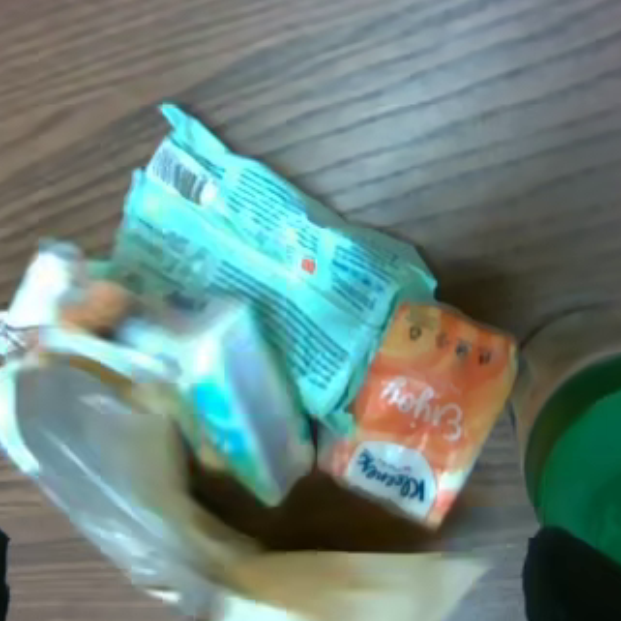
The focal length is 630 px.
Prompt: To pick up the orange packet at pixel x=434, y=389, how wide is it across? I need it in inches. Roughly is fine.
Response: 2

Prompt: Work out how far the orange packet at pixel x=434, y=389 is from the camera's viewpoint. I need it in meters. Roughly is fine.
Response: 0.22

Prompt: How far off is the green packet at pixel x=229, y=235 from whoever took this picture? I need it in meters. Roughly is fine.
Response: 0.23

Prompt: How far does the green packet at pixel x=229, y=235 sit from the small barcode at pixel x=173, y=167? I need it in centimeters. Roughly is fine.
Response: 3

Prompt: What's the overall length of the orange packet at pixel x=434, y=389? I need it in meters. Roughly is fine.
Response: 0.07

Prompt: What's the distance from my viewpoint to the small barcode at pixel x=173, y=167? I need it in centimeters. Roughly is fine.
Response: 23

